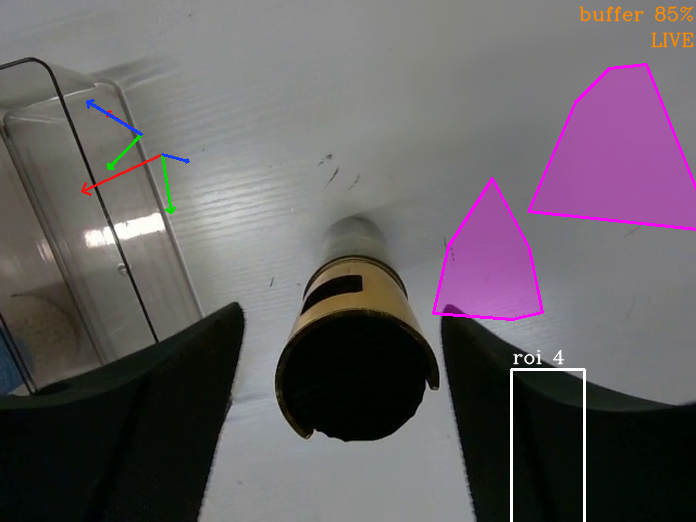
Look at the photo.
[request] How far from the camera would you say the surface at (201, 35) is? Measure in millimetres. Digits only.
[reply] 248
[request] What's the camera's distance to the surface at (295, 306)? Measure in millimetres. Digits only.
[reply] 287
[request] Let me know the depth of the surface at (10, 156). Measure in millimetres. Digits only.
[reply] 262
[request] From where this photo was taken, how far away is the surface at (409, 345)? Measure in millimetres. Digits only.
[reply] 111
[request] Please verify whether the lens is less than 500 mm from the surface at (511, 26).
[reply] Yes.
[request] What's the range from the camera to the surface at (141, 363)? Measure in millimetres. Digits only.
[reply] 91
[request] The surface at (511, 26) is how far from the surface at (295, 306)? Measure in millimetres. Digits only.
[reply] 217
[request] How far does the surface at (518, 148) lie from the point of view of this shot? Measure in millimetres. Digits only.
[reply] 264
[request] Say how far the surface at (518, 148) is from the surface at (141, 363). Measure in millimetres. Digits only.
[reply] 244
